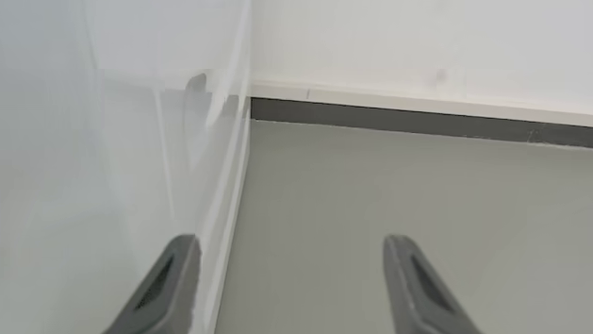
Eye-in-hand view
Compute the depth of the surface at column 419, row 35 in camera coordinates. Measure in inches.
30.1 inches
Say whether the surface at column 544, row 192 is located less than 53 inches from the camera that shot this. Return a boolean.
True
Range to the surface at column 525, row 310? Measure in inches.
22.4 inches
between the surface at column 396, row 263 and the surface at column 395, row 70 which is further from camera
The surface at column 395, row 70
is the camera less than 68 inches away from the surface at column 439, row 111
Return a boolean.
True
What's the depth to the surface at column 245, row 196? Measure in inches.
27.7 inches
